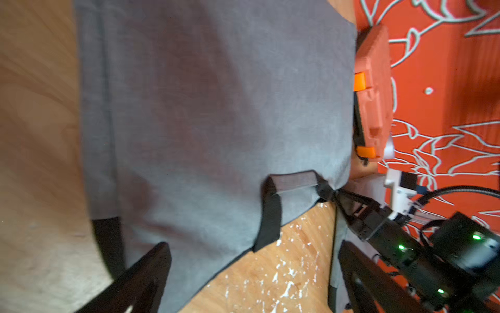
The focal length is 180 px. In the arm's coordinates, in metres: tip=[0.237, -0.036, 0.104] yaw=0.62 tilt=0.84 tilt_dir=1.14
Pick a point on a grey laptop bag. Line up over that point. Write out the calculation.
Grey laptop bag: at (216, 108)
Spot straight below the gripper: (203, 219)
Gap right in the picture: about 0.016 m
Gap up in the picture: about 0.079 m
Picture right, in the arm's axes = (cos(yaw), sin(yaw)) = (cos(0.62), sin(0.62)) = (0.814, 0.581)
Picture up, in the arm's axes = (-sin(yaw), cos(yaw)) = (-0.581, 0.814)
Move = gap right * picture right + gap up * picture up = 0.016 * (0.814, 0.581) + 0.079 * (-0.581, 0.814) = (-0.033, 0.074) m
Goal = tip + move = (0.237, -0.036) + (-0.033, 0.074) = (0.204, 0.038) m
Length of the move = sqrt((-0.033)^2 + 0.074^2) = 0.081 m
Lined up before moving (within 0.02 m)? 0.081 >= 0.02, so no
